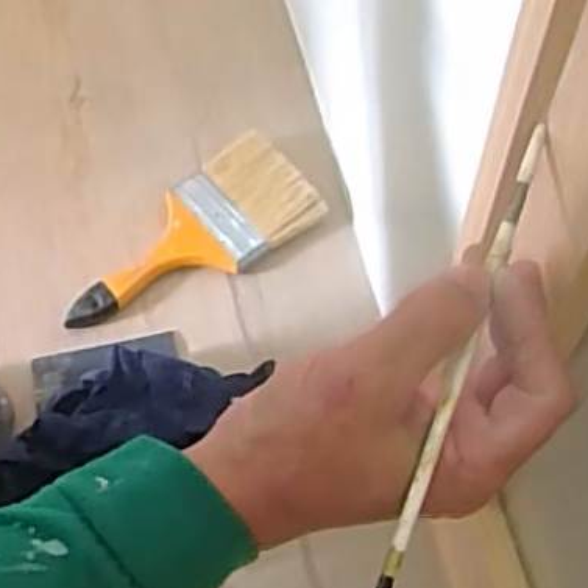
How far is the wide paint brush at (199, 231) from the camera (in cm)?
79.9
